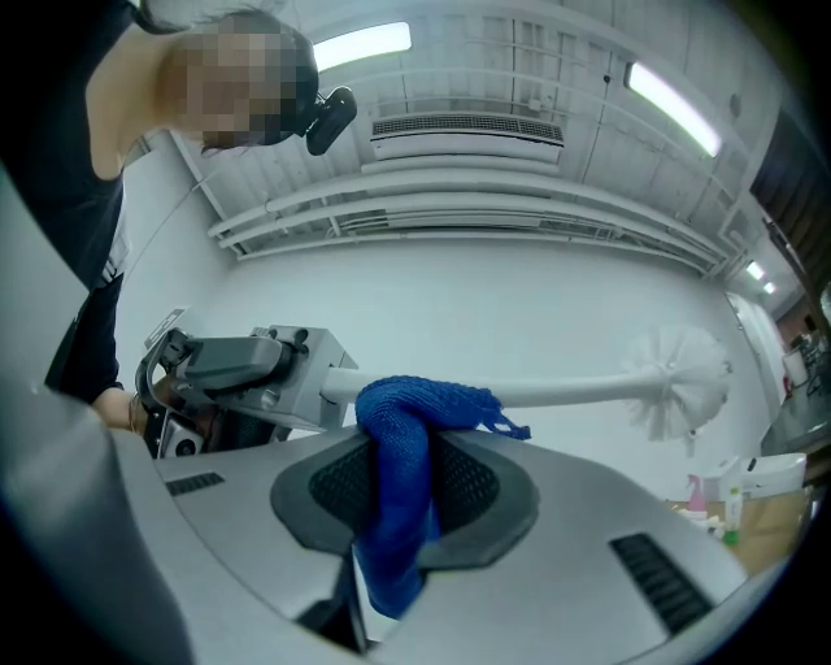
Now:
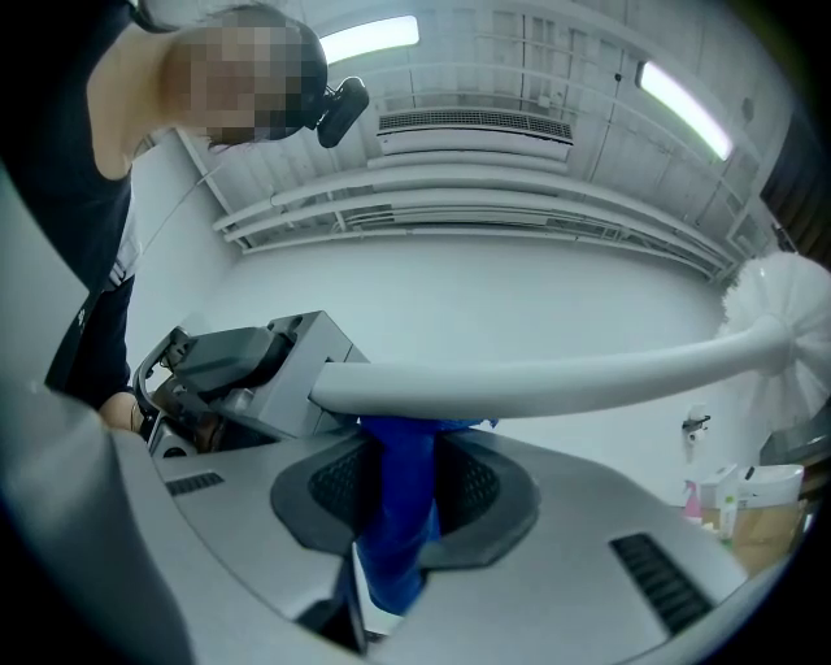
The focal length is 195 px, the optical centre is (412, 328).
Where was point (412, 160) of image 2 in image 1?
[405, 165]
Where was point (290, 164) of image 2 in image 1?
[284, 170]
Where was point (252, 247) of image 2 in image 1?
[247, 253]
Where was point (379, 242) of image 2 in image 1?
[374, 246]
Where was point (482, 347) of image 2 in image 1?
[478, 349]
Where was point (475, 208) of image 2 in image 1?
[469, 211]
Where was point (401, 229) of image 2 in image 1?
[396, 233]
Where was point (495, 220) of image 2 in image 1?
[488, 223]
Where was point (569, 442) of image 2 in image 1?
[568, 442]
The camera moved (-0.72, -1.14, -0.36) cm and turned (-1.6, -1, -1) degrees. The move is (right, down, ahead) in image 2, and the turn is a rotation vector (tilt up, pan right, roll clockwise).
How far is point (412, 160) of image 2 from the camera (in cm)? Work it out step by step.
Match in image 1: (405, 165)
Lens distortion: too large to triangulate
Estimated depth ≈ 106.8 cm
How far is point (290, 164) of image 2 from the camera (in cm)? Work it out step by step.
Match in image 1: (284, 170)
Lens distortion: too large to triangulate
Estimated depth ≈ 125.9 cm
